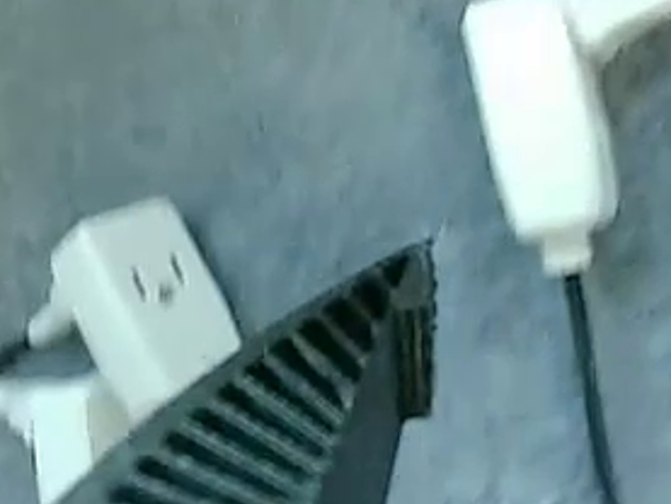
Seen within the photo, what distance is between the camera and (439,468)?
10.80 inches

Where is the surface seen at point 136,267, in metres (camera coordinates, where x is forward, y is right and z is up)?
(0.292, -0.050, -0.004)

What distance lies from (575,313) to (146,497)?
0.170 m

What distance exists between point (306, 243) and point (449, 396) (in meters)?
0.057

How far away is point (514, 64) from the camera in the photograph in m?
0.232

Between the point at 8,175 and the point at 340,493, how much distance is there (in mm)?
276

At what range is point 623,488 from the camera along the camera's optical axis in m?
0.248

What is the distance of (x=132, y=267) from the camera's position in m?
0.291

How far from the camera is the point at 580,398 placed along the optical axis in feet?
0.832

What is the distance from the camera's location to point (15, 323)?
1.171 feet

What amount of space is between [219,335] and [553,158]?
0.106m

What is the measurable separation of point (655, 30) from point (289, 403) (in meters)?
0.168

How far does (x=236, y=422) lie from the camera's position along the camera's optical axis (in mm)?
105

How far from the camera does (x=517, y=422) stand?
0.263 m

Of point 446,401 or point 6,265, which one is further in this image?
point 6,265

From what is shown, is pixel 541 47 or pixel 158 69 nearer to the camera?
pixel 541 47

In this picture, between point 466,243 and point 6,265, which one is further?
point 6,265

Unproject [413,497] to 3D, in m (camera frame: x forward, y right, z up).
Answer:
(0.278, 0.020, -0.060)

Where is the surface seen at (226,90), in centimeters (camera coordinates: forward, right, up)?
(31.3, -3.1, 4.6)

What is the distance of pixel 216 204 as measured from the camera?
0.314 m

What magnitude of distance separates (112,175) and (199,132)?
34 millimetres
